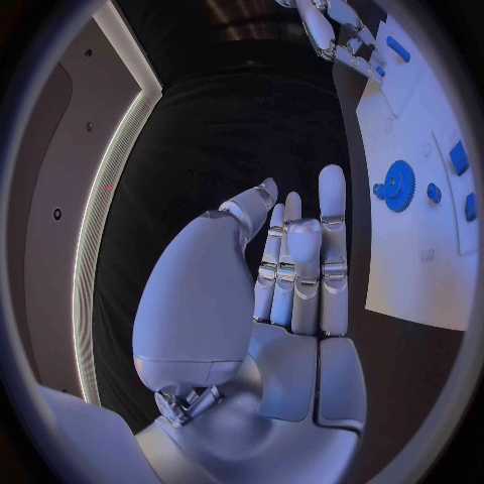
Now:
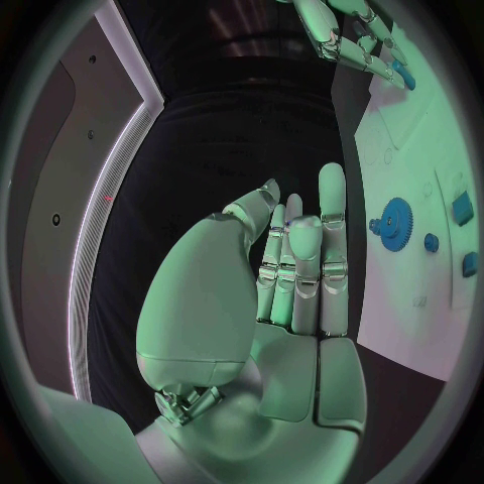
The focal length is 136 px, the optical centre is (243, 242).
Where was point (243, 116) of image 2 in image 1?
[243, 98]
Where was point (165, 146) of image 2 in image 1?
[165, 132]
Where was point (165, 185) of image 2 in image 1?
[166, 169]
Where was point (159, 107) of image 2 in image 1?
[157, 94]
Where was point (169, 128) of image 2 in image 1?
[168, 114]
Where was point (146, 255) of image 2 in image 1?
[149, 241]
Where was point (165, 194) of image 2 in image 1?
[167, 178]
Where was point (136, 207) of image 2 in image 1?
[137, 194]
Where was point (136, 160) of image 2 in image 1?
[136, 149]
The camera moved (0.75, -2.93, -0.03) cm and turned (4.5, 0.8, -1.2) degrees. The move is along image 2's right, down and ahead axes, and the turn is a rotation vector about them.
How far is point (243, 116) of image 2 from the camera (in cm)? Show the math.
Match in image 1: (243, 98)
Lens distortion: too large to triangulate
Estimated depth: about 84.4 cm
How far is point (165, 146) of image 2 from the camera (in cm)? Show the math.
Match in image 1: (165, 132)
Lens distortion: too large to triangulate
Estimated depth: about 96.7 cm
